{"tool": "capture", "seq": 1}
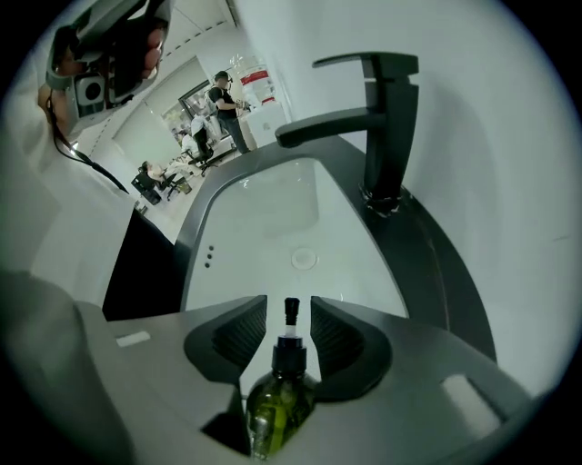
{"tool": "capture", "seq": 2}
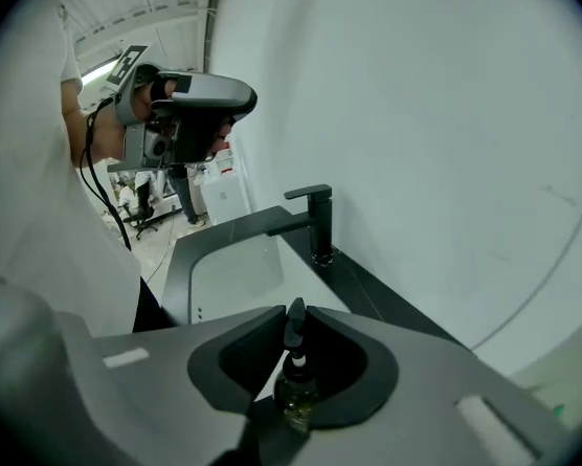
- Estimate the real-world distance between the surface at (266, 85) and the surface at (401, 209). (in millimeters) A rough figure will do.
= 626
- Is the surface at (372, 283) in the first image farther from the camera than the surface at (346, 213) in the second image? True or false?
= False
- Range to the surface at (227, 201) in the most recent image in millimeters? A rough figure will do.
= 1540
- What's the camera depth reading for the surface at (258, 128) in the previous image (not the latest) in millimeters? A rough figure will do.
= 1132
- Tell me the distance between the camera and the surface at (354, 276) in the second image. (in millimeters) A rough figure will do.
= 338
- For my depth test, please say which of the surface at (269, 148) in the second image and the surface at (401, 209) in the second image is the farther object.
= surface at (269, 148) in the second image
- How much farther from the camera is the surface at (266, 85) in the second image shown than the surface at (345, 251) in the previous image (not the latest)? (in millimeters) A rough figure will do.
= 259
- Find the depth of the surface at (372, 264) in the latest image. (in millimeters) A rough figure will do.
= 319
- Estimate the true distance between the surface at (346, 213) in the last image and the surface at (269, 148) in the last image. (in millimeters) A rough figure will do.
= 480
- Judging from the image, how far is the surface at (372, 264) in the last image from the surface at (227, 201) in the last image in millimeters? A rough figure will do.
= 1522
